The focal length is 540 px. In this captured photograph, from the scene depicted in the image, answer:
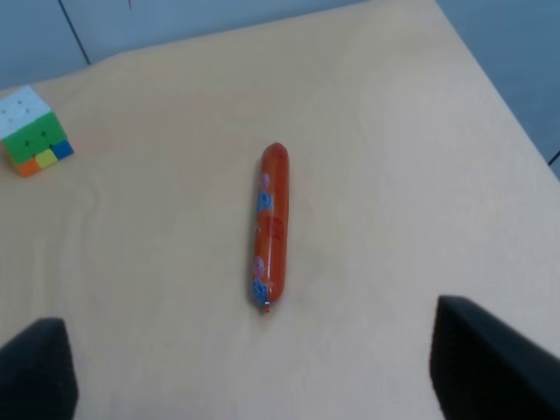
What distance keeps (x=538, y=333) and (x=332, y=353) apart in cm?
14.8

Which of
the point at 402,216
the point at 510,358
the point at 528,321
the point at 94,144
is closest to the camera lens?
the point at 510,358

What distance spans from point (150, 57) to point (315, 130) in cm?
23.2

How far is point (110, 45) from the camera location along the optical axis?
25.54 inches

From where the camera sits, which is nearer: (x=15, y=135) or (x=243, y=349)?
(x=243, y=349)

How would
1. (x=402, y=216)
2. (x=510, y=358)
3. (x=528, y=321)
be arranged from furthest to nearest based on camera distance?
(x=402, y=216)
(x=528, y=321)
(x=510, y=358)

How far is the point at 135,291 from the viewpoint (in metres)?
0.441

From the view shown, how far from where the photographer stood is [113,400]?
1.280ft

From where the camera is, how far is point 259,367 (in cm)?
39.2

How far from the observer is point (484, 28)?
2.365ft

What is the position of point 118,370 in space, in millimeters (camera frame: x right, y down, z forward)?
(-124, 111, 403)

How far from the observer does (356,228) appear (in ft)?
1.492

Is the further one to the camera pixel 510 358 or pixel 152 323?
pixel 152 323

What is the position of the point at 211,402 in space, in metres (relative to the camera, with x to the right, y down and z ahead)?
(-0.052, 0.128, 0.381)

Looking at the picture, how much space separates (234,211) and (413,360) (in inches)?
7.80

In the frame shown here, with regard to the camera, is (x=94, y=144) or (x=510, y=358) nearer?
(x=510, y=358)

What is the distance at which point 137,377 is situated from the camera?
1.306 feet

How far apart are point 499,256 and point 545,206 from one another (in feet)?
0.217

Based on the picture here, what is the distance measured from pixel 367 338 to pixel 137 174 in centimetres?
26.9

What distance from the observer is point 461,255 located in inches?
16.94

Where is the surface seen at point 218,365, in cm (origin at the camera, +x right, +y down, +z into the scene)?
(-4.9, 10.6, 39.7)

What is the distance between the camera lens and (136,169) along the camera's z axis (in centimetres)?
52.2

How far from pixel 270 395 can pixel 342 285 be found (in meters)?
0.101
